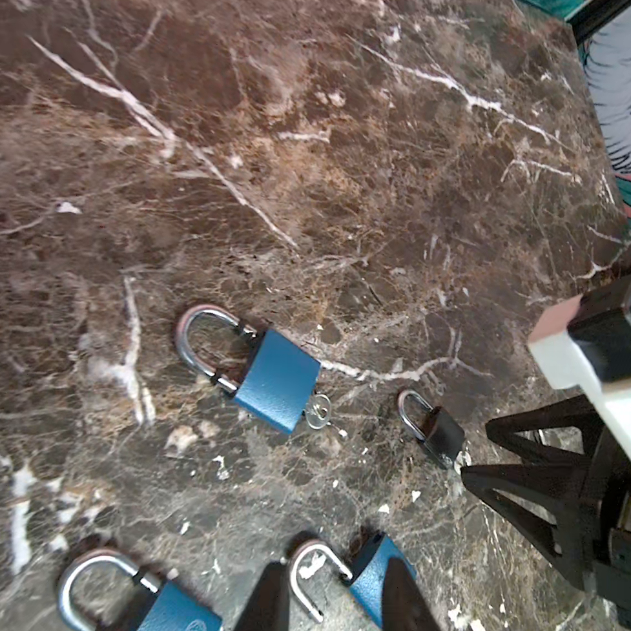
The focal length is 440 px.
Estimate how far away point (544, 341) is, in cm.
19.3
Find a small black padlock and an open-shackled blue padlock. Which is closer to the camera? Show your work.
Small black padlock: at (439, 437), depth ≈ 30.5 cm
Open-shackled blue padlock: at (365, 575), depth ≈ 24.9 cm
Compare the depths: 24.9 < 30.5
Closer to the camera: open-shackled blue padlock
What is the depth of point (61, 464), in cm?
19.5
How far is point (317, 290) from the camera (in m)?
0.287
